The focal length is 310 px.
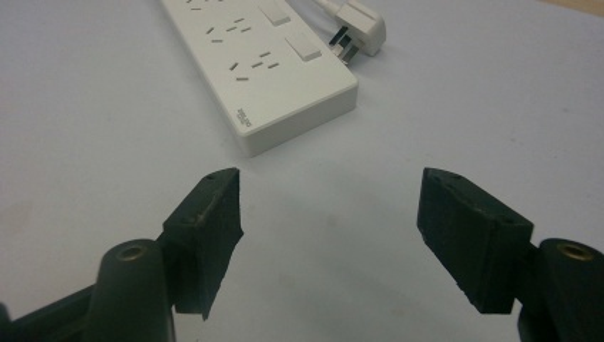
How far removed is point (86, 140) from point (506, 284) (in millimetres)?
246

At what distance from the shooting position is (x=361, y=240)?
17.5cm

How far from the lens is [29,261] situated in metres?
0.171

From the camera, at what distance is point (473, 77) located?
0.235 metres

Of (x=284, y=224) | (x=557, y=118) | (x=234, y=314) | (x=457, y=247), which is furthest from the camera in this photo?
(x=557, y=118)

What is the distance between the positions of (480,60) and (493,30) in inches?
1.63

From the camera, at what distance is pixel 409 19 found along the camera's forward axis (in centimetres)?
27.0

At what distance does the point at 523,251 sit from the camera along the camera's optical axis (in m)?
0.068

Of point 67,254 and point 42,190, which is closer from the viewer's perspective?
point 67,254

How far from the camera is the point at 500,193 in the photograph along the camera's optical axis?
0.188m

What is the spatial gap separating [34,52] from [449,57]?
34.1 cm

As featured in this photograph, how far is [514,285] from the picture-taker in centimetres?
6.9

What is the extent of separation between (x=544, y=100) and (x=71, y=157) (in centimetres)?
33.3

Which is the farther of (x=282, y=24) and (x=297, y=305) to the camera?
(x=282, y=24)

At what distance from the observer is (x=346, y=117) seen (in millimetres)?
218

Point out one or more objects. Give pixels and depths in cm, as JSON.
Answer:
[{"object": "power strip", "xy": [259, 67], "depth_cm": 20.9}]

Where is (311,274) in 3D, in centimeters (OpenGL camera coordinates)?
(0.5, -5.6, -16.6)

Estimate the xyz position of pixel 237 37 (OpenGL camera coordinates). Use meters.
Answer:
(-0.047, 0.096, -0.224)
